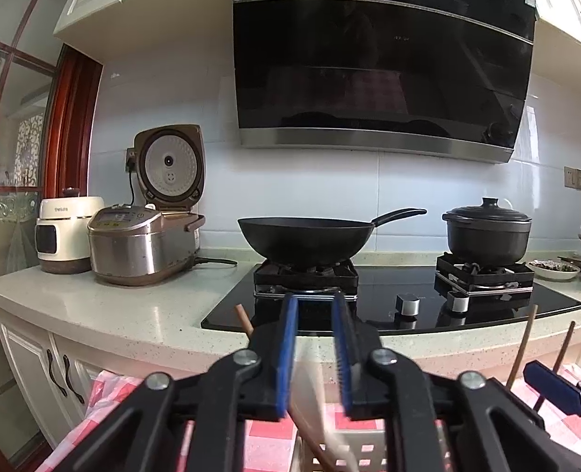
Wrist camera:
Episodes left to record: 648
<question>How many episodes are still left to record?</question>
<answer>There are 648 episodes left to record.</answer>
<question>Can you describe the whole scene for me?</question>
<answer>This is a kitchen with a pale countertop, a black stove holding dark cookware, and a large glossy black range hood on the wall above. Countertop cookers stand on the left, one with its lid open. In the foreground, dark gripper fingers reach toward a light container near a pink and white checked cloth.</answer>
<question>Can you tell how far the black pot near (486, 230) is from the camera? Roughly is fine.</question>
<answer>~53 centimetres</answer>
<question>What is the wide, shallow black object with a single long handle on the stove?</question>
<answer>It is a wok.</answer>
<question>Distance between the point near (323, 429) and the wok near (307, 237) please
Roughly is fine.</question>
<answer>~41 centimetres</answer>
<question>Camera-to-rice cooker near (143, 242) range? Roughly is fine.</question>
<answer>~61 centimetres</answer>
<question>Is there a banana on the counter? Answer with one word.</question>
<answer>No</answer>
